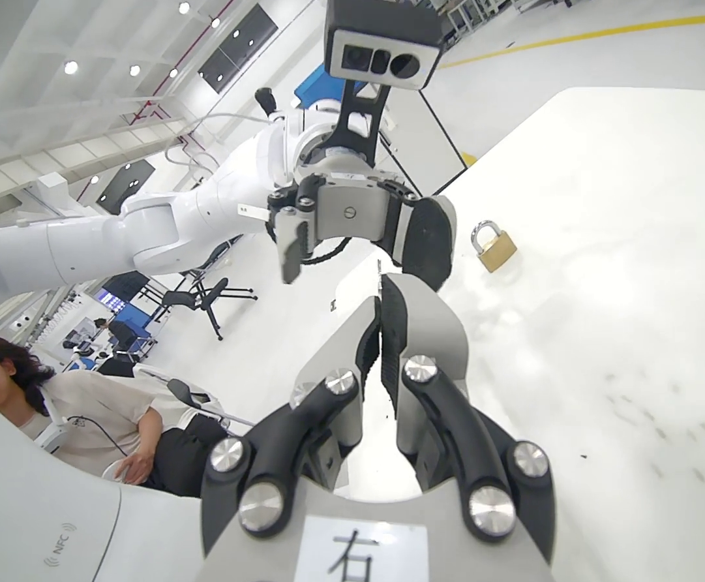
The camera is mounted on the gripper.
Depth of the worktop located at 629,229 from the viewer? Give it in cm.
27.4 centimetres.
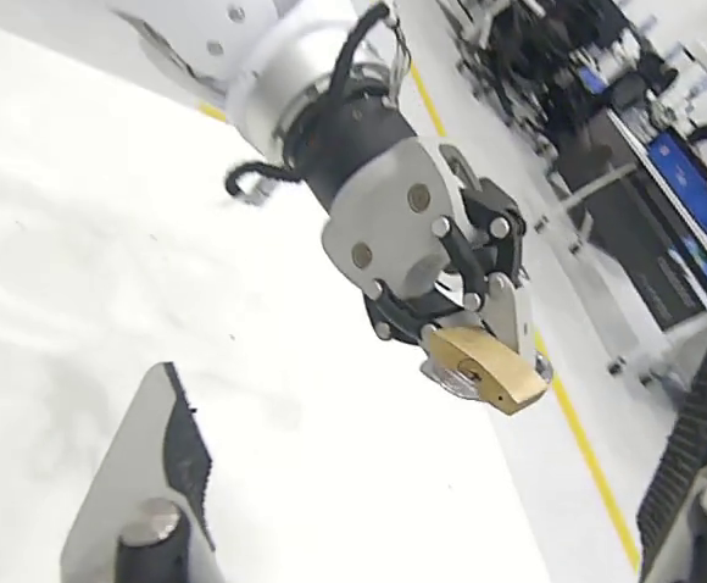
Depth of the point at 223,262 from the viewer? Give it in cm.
53.4 centimetres.
